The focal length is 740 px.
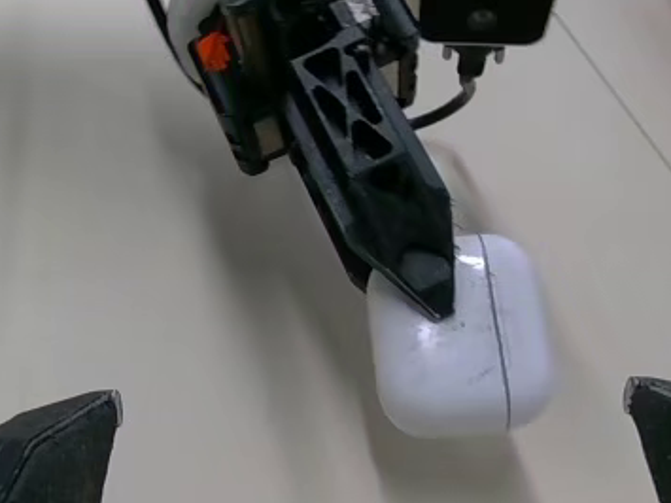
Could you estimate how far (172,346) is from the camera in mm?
249

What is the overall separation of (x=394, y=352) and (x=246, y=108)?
0.083 meters

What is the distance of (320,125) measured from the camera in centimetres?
18.9

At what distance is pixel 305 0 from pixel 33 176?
156mm

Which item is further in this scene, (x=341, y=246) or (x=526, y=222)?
(x=526, y=222)

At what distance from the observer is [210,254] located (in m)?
0.286

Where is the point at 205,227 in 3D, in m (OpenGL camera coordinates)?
(-0.052, 0.009, -0.297)

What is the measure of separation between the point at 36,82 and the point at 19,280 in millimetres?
129

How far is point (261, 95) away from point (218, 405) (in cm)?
9.8

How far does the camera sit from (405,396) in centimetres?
17.8

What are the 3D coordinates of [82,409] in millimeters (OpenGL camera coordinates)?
(-32, -20, -90)

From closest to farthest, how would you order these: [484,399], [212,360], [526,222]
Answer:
[484,399], [212,360], [526,222]

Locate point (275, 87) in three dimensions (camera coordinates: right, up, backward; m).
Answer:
(-0.017, 0.044, -0.209)

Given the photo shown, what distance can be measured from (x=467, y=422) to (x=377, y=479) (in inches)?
2.30

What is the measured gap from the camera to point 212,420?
0.230 metres

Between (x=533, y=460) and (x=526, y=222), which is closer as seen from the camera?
(x=533, y=460)

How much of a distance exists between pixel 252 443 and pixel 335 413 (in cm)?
3.1

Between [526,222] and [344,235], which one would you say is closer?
[344,235]

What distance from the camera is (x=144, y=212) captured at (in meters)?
0.297

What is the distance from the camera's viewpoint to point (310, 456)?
22.7 cm

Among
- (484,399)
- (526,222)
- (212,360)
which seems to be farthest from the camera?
(526,222)

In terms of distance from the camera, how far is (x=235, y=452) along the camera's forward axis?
223mm

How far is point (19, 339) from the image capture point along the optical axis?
24.1 centimetres
